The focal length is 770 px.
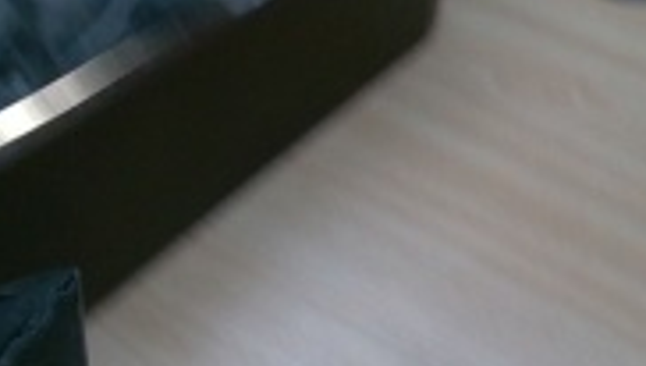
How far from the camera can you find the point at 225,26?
0.183 meters

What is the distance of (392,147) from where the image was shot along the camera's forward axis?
24.8 cm

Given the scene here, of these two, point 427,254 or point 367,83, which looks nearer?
point 427,254

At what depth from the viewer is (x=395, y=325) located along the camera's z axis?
0.200 m

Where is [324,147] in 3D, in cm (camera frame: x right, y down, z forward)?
(0.0, -1.1, 24.5)

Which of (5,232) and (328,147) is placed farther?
(328,147)

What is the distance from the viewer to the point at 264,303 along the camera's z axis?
0.202 meters

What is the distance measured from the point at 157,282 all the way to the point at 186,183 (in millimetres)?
28

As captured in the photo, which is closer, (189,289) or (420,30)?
(189,289)

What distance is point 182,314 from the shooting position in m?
0.197

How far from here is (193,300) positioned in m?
0.201

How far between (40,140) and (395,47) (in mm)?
144

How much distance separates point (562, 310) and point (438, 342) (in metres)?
0.037

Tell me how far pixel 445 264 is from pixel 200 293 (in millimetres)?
68

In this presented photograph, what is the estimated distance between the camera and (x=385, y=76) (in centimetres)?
27.1

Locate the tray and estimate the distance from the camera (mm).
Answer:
[104,165], 173 mm

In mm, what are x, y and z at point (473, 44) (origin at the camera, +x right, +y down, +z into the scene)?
(55, -50, 289)

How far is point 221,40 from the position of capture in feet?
0.606
